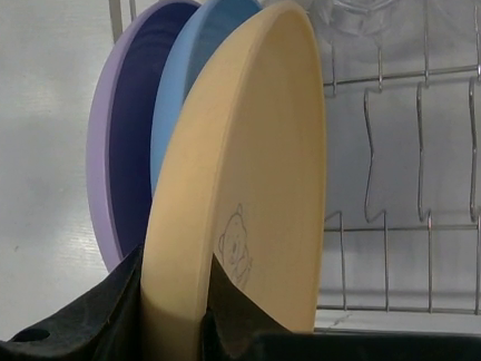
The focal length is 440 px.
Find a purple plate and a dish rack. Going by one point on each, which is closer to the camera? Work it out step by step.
Purple plate: at (126, 90), depth ≈ 18.5 cm
Dish rack: at (430, 252), depth ≈ 33.0 cm
Depths: 18.5 < 33.0
Answer: purple plate
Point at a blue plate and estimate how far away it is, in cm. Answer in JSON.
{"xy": [232, 6], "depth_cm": 21.5}
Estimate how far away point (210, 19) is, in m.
0.198
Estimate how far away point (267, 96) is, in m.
0.188
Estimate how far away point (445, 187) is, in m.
0.325
